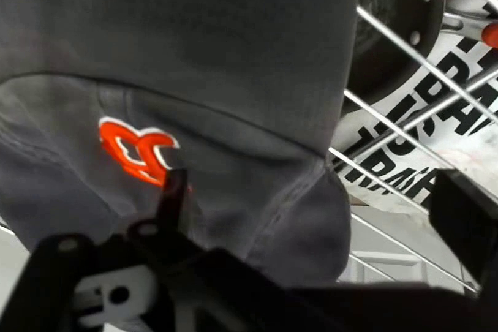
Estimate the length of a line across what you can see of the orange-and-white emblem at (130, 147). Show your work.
Physical size ≈ 2.7 cm
Edge pixels: (99, 135), (164, 161)
Size in the image = √((164 - 99)² + (161 - 135)²) = 70 px
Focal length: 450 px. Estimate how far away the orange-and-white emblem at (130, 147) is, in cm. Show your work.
Distance = focal length · physical size / size in the image = 450 · 2.7 / 70 = 17.4 cm
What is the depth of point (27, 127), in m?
0.188
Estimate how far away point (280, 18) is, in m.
0.142
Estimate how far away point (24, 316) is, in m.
0.085
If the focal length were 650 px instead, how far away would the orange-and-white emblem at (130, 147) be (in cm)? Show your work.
Distance = focal length · physical size / size in the image = 650 · 2.7 / 70 = 25.1 cm
